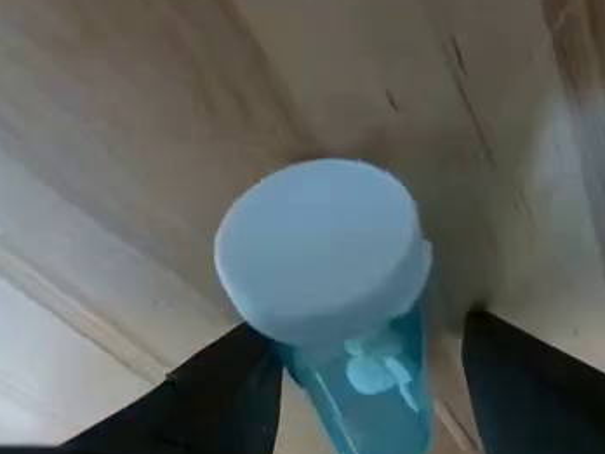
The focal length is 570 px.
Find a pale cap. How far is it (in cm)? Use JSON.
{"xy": [329, 261], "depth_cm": 7.9}
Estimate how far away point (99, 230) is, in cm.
9.8
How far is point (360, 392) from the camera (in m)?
0.093
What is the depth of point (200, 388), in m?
0.071
